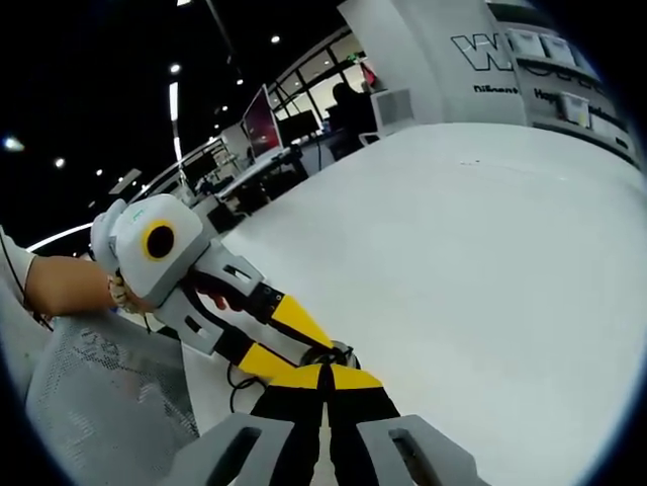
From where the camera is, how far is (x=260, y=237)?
0.409 m

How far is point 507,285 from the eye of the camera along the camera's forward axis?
13.0 centimetres

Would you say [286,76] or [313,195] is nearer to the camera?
[313,195]

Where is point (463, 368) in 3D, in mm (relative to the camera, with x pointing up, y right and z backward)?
(-72, 91, -106)

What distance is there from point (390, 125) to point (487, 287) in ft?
5.640

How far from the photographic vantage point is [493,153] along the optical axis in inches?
12.62

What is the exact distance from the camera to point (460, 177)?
0.953ft

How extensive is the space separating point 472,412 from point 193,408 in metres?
0.245

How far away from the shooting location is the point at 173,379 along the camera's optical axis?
189 mm

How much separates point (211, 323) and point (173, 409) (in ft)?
0.526

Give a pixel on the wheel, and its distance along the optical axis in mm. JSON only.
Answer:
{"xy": [341, 355], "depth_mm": 132}

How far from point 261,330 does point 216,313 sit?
0.338 feet

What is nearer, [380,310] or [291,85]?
[380,310]

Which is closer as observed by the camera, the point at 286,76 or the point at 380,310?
the point at 380,310

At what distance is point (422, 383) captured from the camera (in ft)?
0.367

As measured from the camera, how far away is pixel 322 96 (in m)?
2.926

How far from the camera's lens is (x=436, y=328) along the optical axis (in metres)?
0.138

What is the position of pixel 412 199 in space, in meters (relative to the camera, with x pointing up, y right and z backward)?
(0.086, 0.130, -0.291)
